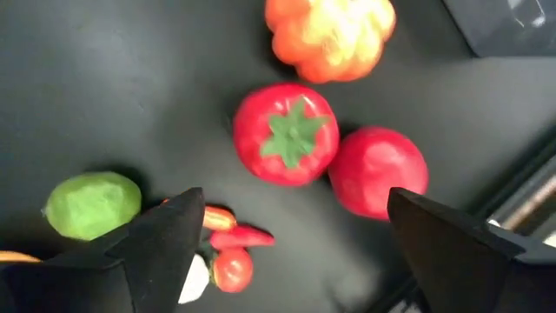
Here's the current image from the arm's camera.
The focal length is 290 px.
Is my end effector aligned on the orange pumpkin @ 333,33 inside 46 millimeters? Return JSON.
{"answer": false}
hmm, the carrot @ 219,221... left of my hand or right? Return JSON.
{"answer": "left"}
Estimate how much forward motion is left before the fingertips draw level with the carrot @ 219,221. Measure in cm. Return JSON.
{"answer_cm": 9.8}
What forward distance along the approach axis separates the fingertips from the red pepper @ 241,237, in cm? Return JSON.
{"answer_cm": 9.9}
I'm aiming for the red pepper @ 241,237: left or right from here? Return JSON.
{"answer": "left"}
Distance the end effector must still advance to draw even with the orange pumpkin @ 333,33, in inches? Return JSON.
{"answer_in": 3.2}
